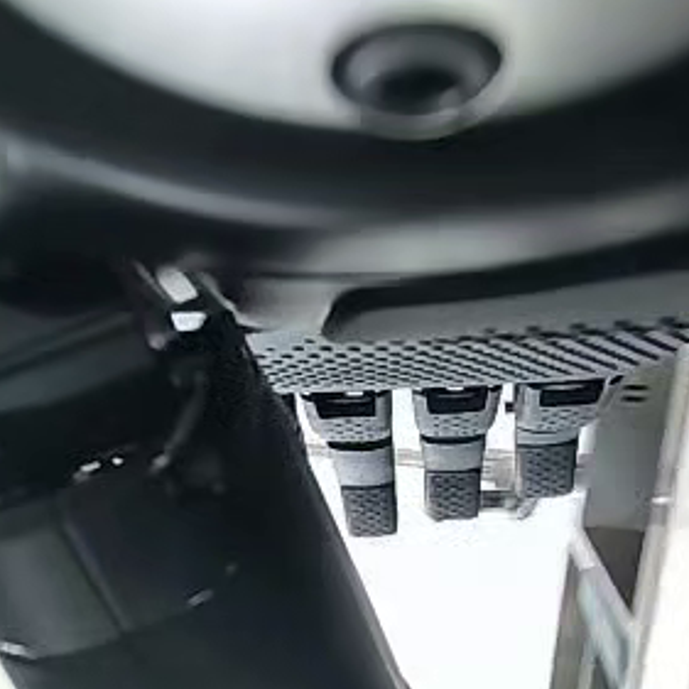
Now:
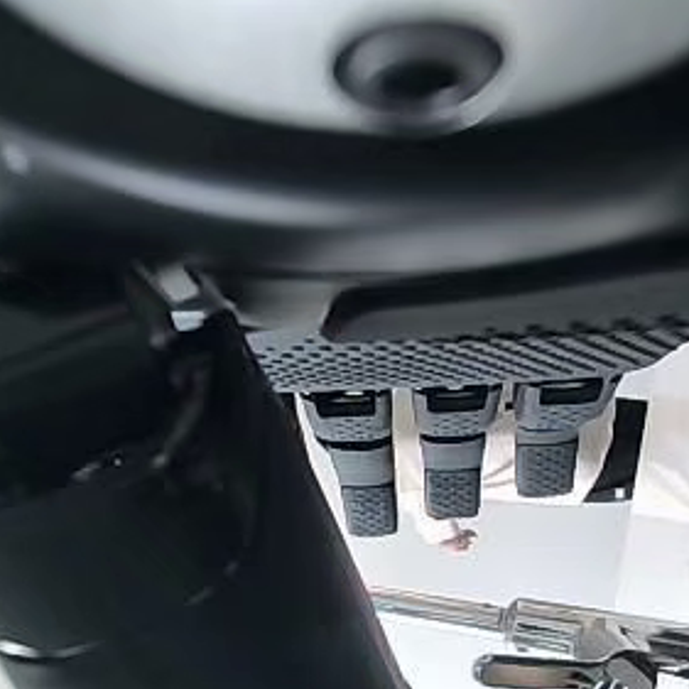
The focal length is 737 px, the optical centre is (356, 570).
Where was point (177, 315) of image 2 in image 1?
on the gripper
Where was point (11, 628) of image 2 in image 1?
on the gripper
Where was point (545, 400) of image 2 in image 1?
on the gripper
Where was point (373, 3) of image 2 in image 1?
on the gripper
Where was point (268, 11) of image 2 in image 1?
on the gripper
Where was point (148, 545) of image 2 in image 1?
on the gripper
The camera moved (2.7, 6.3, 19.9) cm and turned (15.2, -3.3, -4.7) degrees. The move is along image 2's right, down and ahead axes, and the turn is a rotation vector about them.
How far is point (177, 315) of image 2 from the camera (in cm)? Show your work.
In image 1: it moves with the camera, so can't triangulate
Depth: about 5.7 cm
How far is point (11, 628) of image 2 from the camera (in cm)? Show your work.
In image 1: it moves with the camera, so can't triangulate
Depth: about 6.0 cm
